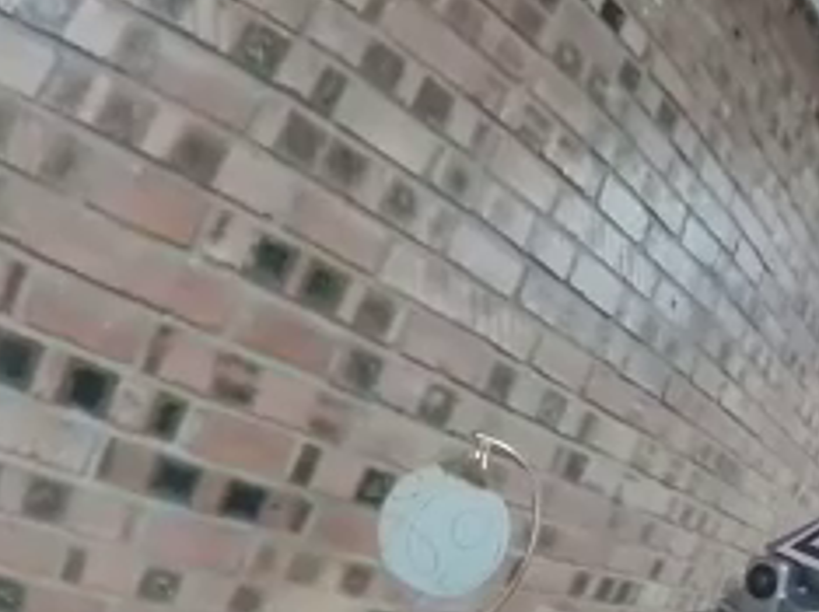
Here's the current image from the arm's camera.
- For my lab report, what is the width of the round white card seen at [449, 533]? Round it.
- 5 inches.
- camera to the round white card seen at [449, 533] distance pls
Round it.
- 20 inches.
